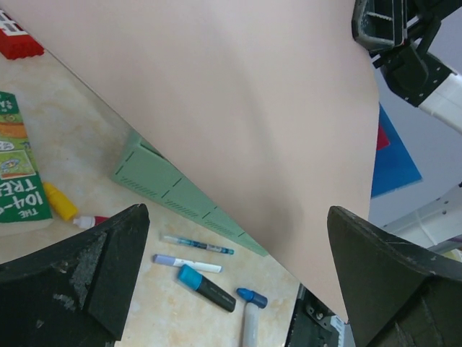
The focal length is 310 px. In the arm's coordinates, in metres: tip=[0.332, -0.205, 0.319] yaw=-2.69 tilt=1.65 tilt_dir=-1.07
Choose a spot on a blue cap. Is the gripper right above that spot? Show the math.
Blue cap: pixel (188, 276)
Where the gripper would land: (235, 214)
Error right in the picture ≈ 0.129 m (measured in the arm's xy plane; from this camera angle, the point appears left of the landing spot)
Error up in the picture ≈ 0.129 m (measured in the arm's xy plane; from this camera angle, the point appears below the landing spot)
Picture right, in the arm's axes = (cos(yaw), sin(yaw)) = (cos(-2.69), sin(-2.69)) = (-0.900, -0.436)
Picture up, in the arm's axes = (-sin(yaw), cos(yaw)) = (0.436, -0.900)
Move = error right · picture right + error up · picture up = 0.129 · (-0.900, -0.436) + 0.129 · (0.436, -0.900) = (-0.060, -0.172) m
Target = tip + move = (0.332, -0.205) + (-0.060, -0.172) = (0.272, -0.377) m
Length of the move = √((-0.060)² + (-0.172)²) = 0.182 m
Lined up (within 0.02 m)? 0.182 ≥ 0.02, so no
